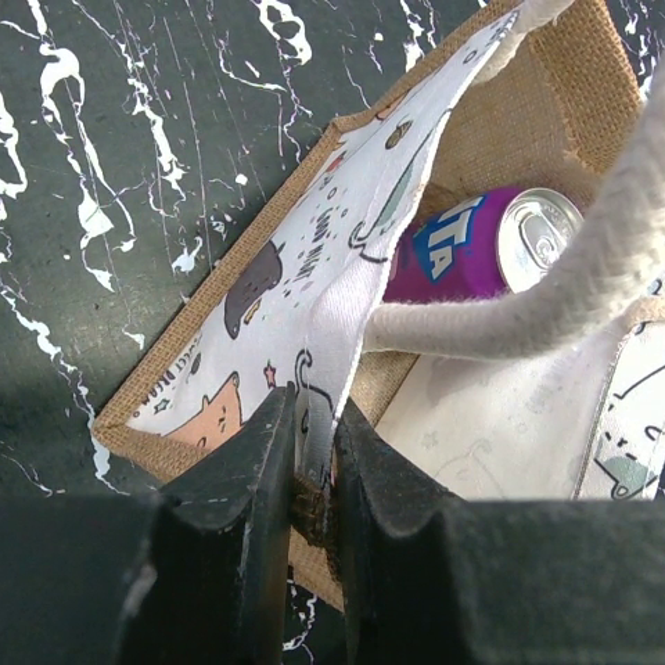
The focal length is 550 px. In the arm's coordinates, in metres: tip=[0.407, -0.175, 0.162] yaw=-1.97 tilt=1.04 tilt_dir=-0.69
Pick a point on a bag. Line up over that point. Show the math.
Bag: pixel (488, 114)
Where the gripper would land: (197, 398)
Gap right in the image ≈ 0.100 m
Gap up in the image ≈ 0.125 m
Image right, in the arm's axes = (cos(yaw), sin(yaw)) = (cos(-1.97), sin(-1.97)) = (-0.389, -0.921)
Image up, in the arm's axes = (-sin(yaw), cos(yaw)) = (0.921, -0.389)
Move = gap right × image right + gap up × image up = 0.100 × (-0.389, -0.921) + 0.125 × (0.921, -0.389) = (0.076, -0.141) m
Goal = tip + move = (0.407, -0.175) + (0.076, -0.141) = (0.483, -0.316) m
Length of the move = √(0.076² + (-0.141)²) = 0.160 m
Lined up already (within 0.02 m)? 0.160 ≥ 0.02, so no
